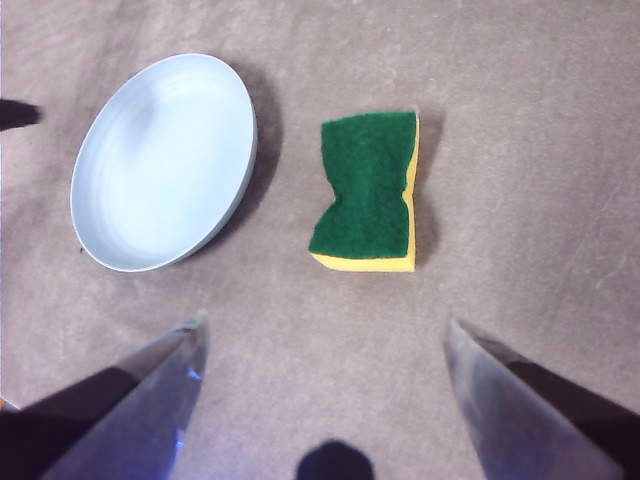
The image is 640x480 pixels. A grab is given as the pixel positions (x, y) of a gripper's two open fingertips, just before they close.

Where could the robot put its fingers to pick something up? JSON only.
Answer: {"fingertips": [[326, 200], [432, 194]]}

